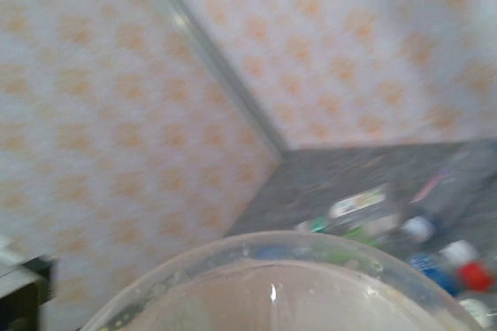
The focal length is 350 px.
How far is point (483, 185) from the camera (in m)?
0.465
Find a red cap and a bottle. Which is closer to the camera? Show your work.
Red cap: at (476, 277), depth ≈ 35.0 cm
Bottle: at (443, 200), depth ≈ 43.9 cm
Comparison: 35.0 < 43.9
Closer: red cap
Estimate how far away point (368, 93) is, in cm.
61.8
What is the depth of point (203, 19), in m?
0.710
